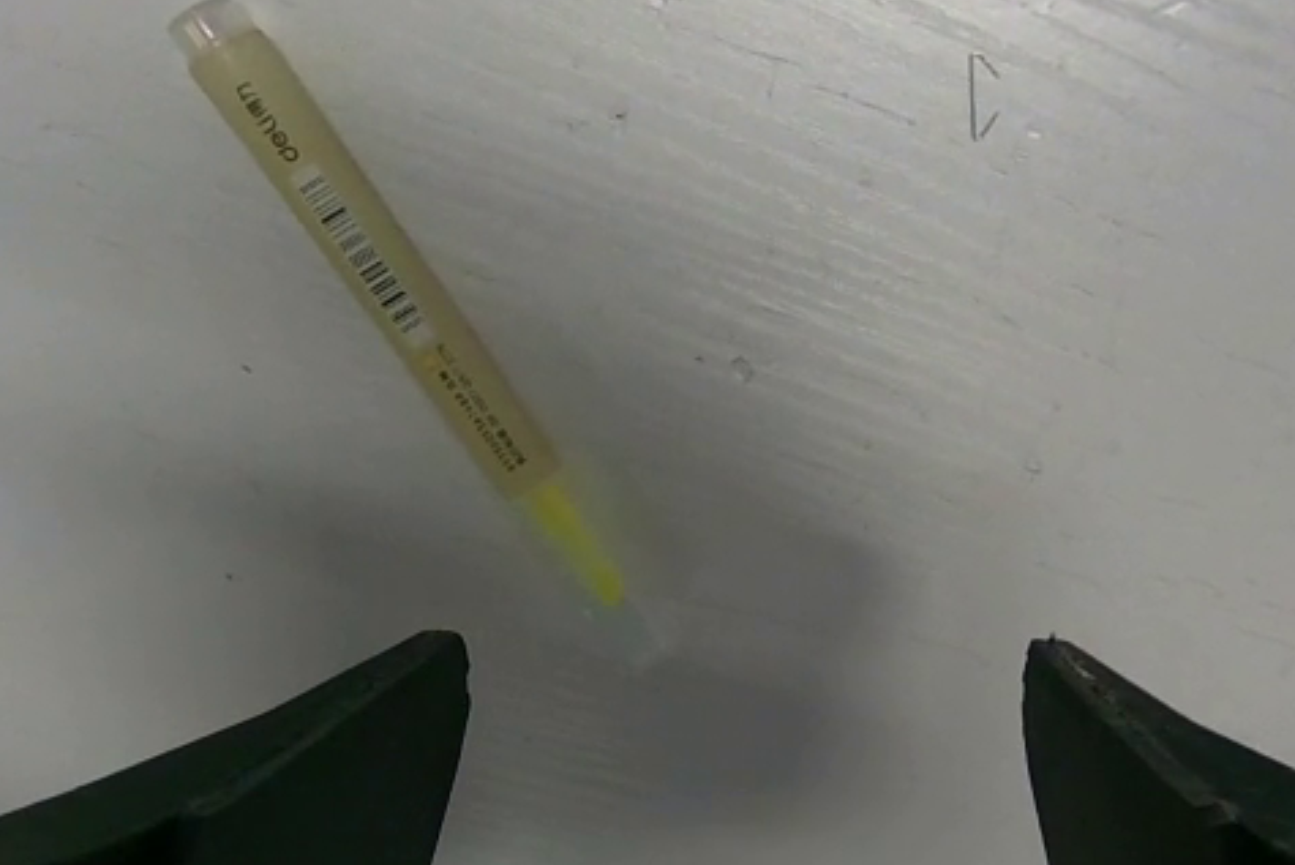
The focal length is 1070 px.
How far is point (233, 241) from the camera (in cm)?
16.3
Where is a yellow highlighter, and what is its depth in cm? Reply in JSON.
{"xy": [238, 64], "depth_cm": 14.6}
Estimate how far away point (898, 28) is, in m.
0.157
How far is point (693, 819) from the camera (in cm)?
21.5
